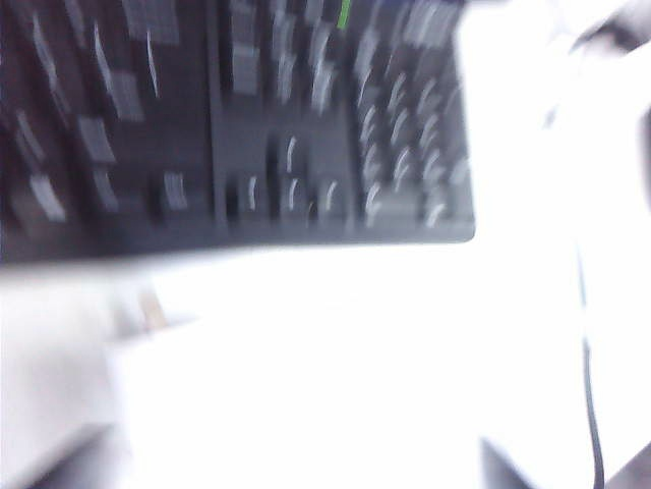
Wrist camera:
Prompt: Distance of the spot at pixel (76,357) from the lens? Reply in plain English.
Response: Somewhere near 17.6 cm.

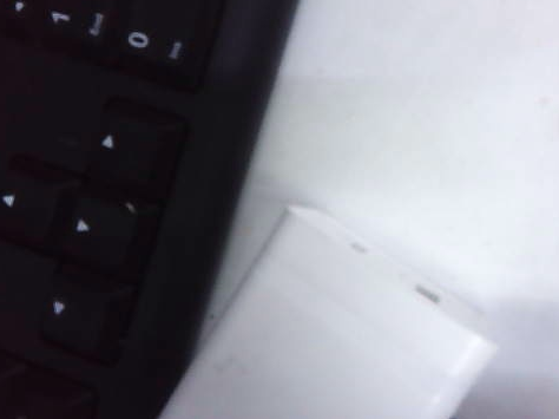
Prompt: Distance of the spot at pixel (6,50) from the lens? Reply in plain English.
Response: Somewhere near 12.2 cm.

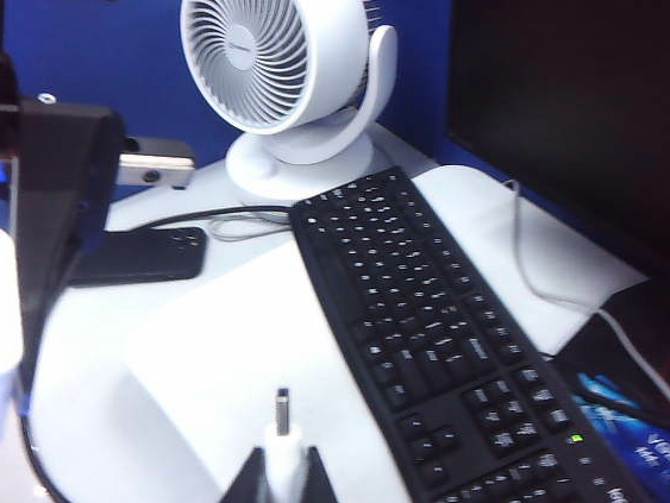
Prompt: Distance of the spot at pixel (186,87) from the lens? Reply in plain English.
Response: Somewhere near 72.9 cm.

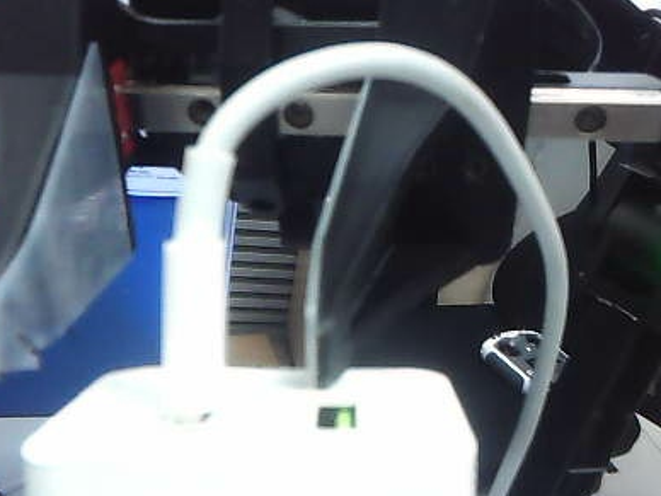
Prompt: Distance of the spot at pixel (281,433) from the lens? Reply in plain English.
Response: Somewhere near 7.4 cm.

